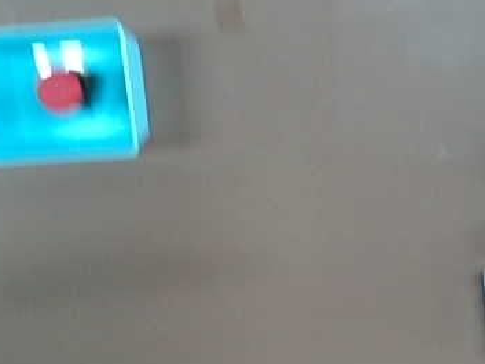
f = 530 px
the red button real width (inches): 1.6
